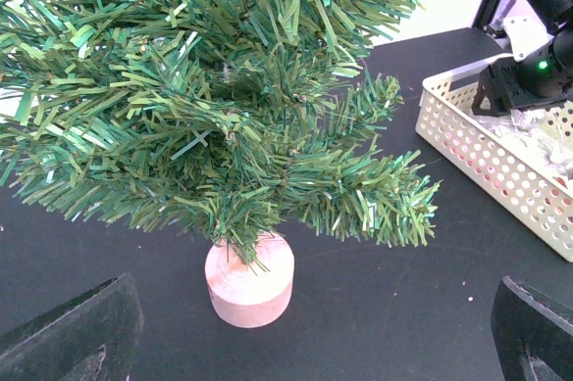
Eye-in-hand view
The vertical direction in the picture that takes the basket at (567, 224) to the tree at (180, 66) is up.
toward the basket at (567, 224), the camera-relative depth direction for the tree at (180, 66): farther
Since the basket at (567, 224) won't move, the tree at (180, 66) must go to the right in the image to meet it.
